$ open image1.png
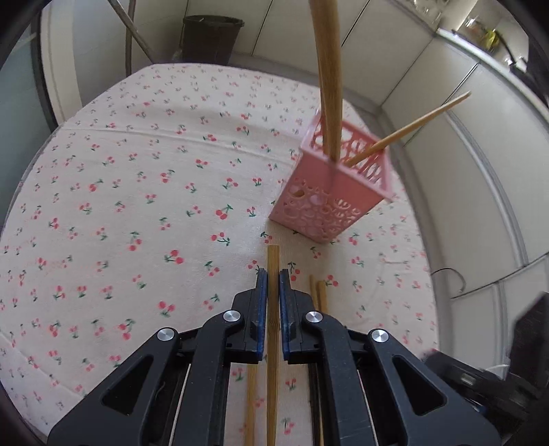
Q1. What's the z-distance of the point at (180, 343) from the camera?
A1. I'd say 6.6 centimetres.

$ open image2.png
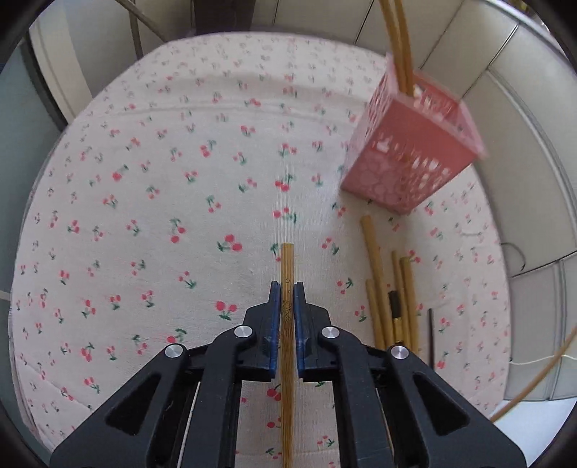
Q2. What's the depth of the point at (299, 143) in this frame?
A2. The camera is 19.2 centimetres from the point at (299, 143).

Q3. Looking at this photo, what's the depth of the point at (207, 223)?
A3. I'd estimate 15.2 centimetres.

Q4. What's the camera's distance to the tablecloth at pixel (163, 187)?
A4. It's 15.5 centimetres away.

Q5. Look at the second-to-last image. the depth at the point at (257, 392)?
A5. Its depth is about 13.6 centimetres.

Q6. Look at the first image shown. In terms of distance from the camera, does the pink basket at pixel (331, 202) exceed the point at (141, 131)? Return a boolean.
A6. False

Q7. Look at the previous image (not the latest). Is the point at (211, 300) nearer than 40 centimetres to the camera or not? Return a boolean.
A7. True

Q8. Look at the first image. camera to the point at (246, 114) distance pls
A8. 27.8 centimetres.

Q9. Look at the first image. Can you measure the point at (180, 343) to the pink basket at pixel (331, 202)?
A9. I'd say 15.2 centimetres.

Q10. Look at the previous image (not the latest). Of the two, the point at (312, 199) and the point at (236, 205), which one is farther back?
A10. The point at (236, 205) is more distant.

